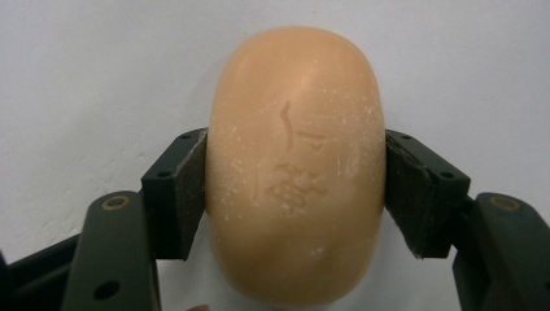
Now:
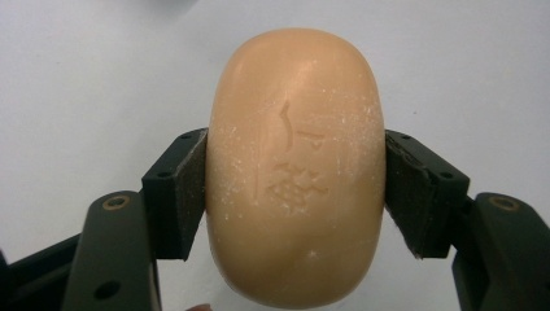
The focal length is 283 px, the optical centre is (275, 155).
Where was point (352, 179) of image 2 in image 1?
moved
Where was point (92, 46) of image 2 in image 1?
out of view
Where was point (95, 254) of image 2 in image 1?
on the gripper
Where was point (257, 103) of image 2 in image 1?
moved
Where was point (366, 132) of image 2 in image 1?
moved
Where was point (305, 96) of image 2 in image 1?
moved
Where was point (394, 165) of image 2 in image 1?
on the gripper
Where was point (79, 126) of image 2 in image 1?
out of view
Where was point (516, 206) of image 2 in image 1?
on the gripper
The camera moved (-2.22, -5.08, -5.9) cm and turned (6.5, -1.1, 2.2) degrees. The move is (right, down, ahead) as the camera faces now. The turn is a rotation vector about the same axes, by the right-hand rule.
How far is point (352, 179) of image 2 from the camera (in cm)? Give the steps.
In image 1: it moved, so can't triangulate
Depth by eye ≈ 8.0 cm
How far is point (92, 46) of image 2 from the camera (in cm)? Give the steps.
In image 1: out of view, so can't triangulate
Depth by eye ≈ 19.9 cm
